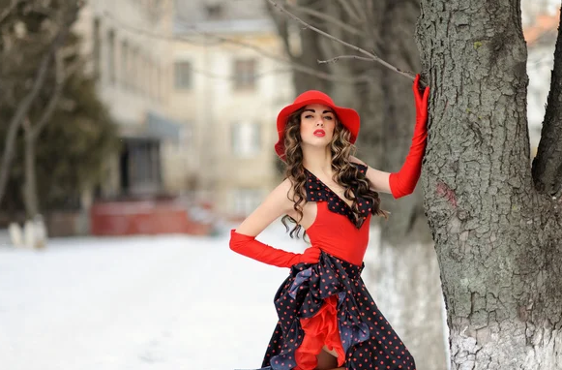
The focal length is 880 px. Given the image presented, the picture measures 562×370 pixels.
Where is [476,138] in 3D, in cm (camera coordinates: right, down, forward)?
(70, -17, 315)

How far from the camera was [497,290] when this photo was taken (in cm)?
317

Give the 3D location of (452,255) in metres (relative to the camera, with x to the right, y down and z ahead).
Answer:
(0.63, 0.26, 3.24)

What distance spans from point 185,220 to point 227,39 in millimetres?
15964

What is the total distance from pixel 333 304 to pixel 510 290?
0.75 m

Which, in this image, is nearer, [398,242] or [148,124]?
[398,242]

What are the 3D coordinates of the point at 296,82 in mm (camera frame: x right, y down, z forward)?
(212, -1396, 11974)

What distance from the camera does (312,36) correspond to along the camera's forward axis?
11.1 metres

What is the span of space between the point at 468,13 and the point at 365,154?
8.21 m

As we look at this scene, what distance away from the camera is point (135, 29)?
678 centimetres

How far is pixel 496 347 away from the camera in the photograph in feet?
10.6

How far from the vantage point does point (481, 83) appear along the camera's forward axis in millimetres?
3129

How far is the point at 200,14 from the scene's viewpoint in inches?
1587

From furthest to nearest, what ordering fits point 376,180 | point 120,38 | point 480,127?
point 120,38, point 376,180, point 480,127

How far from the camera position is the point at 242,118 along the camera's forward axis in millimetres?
40315

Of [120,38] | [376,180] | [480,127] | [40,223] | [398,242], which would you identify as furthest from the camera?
[120,38]

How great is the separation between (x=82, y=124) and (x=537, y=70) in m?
9.38

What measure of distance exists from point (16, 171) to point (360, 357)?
15.4 metres

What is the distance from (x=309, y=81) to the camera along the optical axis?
38.3 feet

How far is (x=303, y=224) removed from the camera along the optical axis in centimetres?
375

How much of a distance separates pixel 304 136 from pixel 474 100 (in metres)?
0.88

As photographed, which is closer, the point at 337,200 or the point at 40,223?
the point at 337,200

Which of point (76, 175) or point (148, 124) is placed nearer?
point (76, 175)
